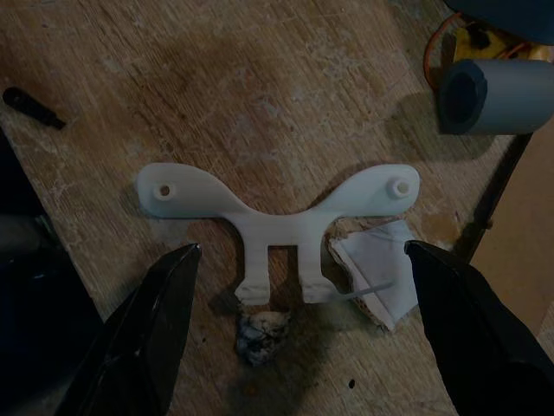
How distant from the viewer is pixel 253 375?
12.6cm

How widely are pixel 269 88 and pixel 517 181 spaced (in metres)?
0.10

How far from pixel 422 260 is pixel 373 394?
65 mm

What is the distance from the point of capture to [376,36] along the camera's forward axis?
0.15m

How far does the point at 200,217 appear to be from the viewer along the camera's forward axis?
12.9 cm

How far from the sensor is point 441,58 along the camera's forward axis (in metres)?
0.15

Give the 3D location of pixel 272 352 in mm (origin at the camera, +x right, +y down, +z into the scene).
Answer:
(-1, 52, 124)

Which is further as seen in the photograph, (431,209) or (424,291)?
(431,209)

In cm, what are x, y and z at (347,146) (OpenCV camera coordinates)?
(2.9, -2.3, 14.2)

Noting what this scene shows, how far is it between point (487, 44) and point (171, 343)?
163mm

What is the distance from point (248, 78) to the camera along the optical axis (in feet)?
0.46

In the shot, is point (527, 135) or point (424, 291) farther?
point (527, 135)

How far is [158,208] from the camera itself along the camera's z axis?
0.12 m

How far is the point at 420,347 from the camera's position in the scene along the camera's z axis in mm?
136

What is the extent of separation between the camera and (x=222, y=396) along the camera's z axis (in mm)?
124

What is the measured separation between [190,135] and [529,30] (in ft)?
0.44

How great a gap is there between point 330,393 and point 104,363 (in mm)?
93

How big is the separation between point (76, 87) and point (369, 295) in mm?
129

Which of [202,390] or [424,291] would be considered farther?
[202,390]

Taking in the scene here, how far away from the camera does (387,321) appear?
4.94 inches

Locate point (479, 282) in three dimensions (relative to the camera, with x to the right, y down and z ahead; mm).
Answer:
(46, 18, 81)
